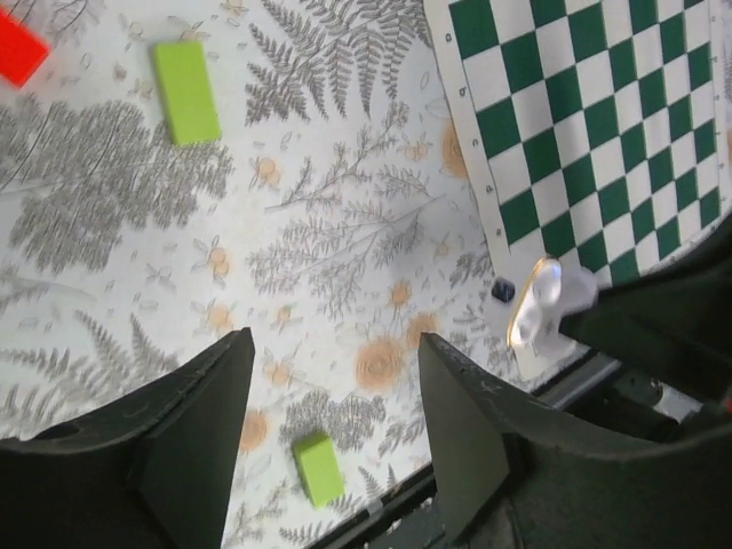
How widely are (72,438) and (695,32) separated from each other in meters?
0.595

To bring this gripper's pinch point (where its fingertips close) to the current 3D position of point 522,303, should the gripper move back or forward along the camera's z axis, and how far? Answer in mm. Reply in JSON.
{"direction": "forward", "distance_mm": 119}

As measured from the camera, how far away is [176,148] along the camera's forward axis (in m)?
0.267

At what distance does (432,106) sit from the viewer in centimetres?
34.7

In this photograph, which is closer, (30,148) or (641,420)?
(30,148)

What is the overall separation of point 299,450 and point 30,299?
0.624 ft

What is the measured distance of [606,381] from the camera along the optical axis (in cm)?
50.3

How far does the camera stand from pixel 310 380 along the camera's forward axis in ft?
1.110

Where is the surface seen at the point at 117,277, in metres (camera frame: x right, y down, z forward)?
(-0.137, 0.002, 0.264)

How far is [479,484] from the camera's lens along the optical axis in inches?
3.40

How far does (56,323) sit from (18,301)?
0.021 metres

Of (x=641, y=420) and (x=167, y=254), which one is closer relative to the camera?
(x=167, y=254)

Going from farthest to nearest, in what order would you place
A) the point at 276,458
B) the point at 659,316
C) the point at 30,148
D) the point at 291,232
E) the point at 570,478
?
the point at 276,458 → the point at 291,232 → the point at 659,316 → the point at 30,148 → the point at 570,478

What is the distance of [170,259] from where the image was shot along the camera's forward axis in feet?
0.908

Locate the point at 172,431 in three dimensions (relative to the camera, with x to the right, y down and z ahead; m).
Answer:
(-0.031, 0.025, 0.077)

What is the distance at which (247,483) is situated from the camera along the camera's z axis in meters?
0.329

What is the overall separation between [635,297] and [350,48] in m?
0.218

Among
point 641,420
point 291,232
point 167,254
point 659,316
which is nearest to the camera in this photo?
point 659,316

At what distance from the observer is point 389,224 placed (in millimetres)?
347

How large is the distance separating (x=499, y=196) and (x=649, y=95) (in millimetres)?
197

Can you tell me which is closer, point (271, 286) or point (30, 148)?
point (30, 148)

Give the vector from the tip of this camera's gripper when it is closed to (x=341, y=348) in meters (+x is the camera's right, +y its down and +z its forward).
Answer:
(-0.008, 0.032, 0.198)

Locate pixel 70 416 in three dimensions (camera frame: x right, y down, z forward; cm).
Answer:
(-16.6, 8.0, 26.4)

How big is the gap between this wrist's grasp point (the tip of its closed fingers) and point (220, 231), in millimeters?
165

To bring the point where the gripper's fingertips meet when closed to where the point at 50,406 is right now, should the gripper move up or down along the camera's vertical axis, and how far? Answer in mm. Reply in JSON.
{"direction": "down", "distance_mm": 52}

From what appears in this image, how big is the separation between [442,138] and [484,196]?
5.9cm

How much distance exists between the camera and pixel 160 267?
27.5 cm
